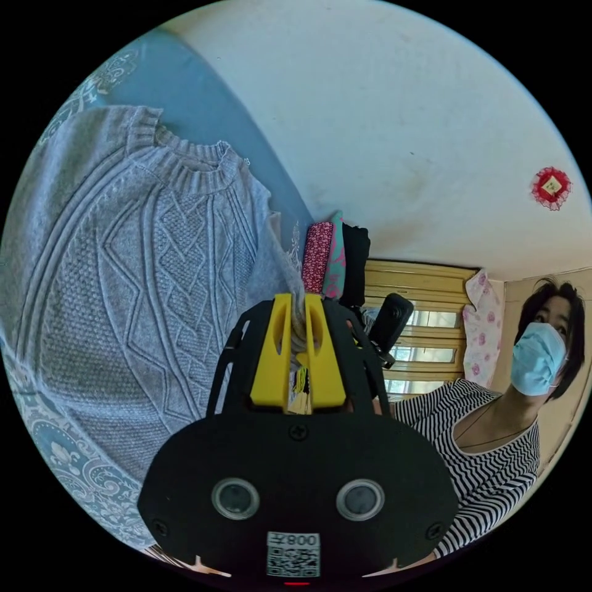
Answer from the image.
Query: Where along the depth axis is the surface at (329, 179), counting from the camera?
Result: It's about 64.7 centimeters away.
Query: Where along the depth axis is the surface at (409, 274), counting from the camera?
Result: It's about 176.3 centimeters away.
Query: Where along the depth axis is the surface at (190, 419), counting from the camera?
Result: It's about 26.0 centimeters away.
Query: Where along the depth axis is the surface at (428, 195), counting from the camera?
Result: It's about 59.5 centimeters away.
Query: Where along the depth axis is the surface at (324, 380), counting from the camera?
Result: It's about 6.9 centimeters away.
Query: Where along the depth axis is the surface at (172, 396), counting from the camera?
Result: It's about 22.8 centimeters away.
